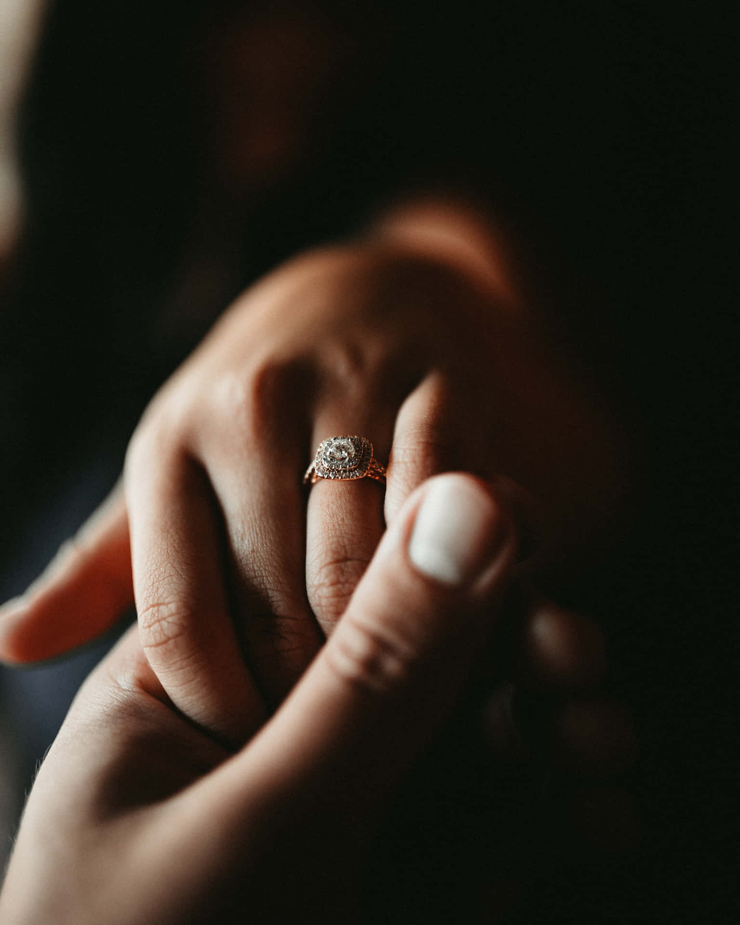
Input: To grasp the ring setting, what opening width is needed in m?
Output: 0.010 meters
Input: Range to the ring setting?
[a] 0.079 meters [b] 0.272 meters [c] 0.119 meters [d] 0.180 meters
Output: [d] 0.180 meters
